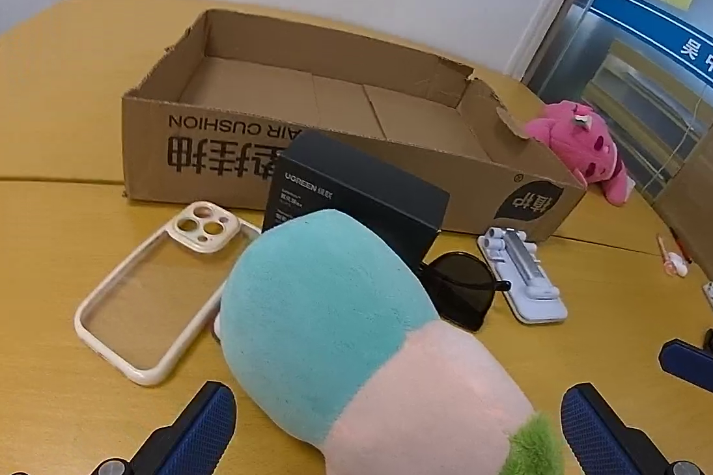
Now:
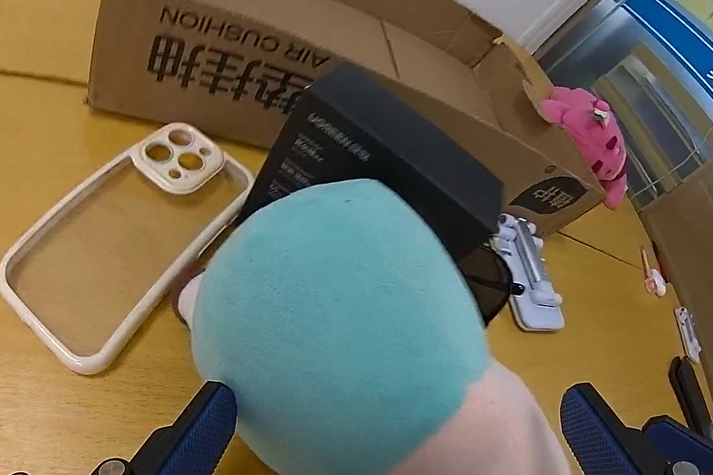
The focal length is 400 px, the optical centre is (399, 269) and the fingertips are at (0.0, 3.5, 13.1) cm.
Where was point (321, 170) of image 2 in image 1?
[304, 213]
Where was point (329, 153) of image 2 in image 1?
[305, 199]
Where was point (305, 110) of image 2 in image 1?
[282, 171]
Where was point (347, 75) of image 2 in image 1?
[309, 139]
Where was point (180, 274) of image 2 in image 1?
[214, 308]
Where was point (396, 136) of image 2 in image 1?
[348, 175]
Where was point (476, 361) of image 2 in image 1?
[412, 318]
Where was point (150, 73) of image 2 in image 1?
[170, 166]
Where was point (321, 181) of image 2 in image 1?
[295, 217]
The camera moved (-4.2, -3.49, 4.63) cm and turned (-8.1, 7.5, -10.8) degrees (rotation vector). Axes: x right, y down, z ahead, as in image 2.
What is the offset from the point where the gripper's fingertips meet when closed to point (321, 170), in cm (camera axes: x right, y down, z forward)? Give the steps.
Match in image 1: (304, 213)
Lens distortion: small
Without the rotation = (304, 213) rotated by (8.1, -7.5, 10.8) degrees = (261, 127)
Disparity in x = 261 - 321 = -60 px
Pixels from centre = 261 - 399 = -138 px
Depth = (focal length · move right - pixels from centre · move ahead) / disparity = (400 · (-4.2) - (-138) · 4.63) / (-60) = (-1680 - (-638.94)) / (-60) = -1041.06 / (-60) = 17.4 cm
Right of the camera ≈ -3.5 cm
Down from the camera ≈ -4.4 cm
From the fingertips = (right, down, depth) - fingertips = (-3.5, -4.4, 17.4) - (0.0, 3.5, 13.1) = (-3.5, -7.9, 4.3) cm
Between the fingers? no
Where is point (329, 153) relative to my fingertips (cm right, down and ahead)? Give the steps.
Match in image 1: (305, 199)
Lens distortion: small
Without the rotation = (305, 199) rotated by (8.1, -7.5, 10.8) degrees = (265, 112)
Disparity in x = 265 - 329 = -64 px
Pixels from centre = 265 - 399 = -134 px
Depth = (focal length · move right - pixels from centre · move ahead) / disparity = (400 · (-4.2) - (-134) · 4.63) / (-64) = (-1680 - (-620.42)) / (-64) = -1059.58 / (-64) = 16.6 cm
Right of the camera ≈ -3.0 cm
Down from the camera ≈ -5.0 cm
From the fingertips = (right, down, depth) - fingertips = (-3.0, -5.0, 16.6) - (0.0, 3.5, 13.1) = (-3.0, -8.5, 3.5) cm
Between the fingers? no
